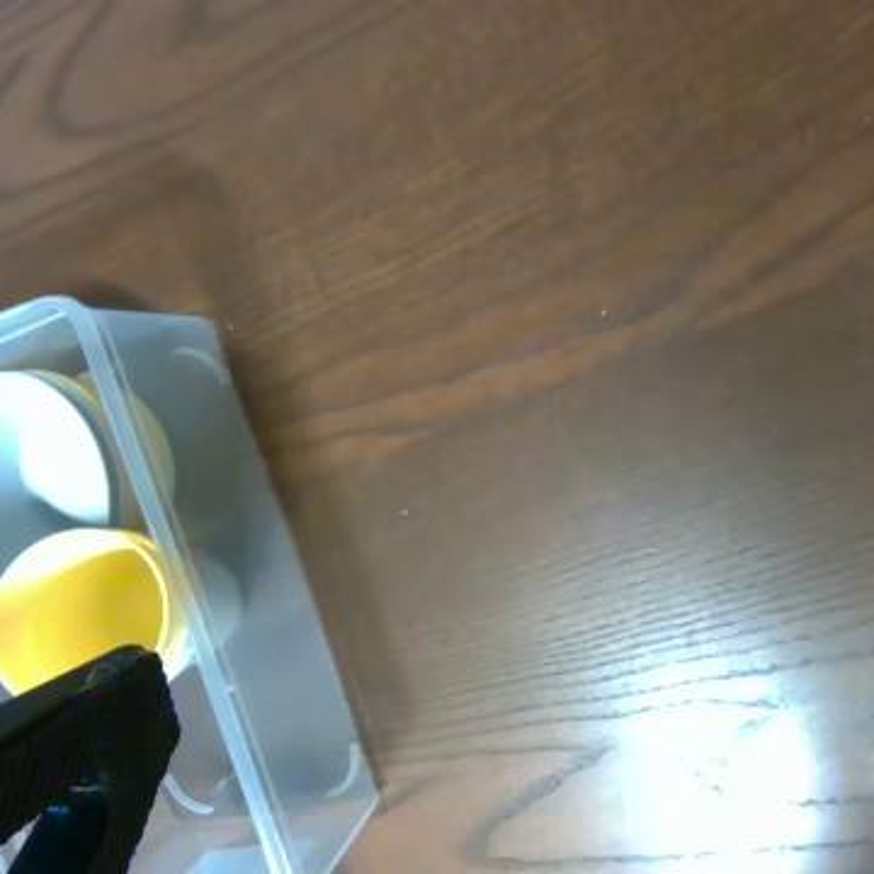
[request] In the left-right direction, how far is the yellow cup located at (83,603) from the fingers (cm)? Format: JSON Count left as positive.
[reply] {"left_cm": 21.1}
[request] Would the yellow cup located at (83,603) remain out ahead of the end effector after it moves 9.7 centimeters forward? Format: JSON
[reply] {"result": true}
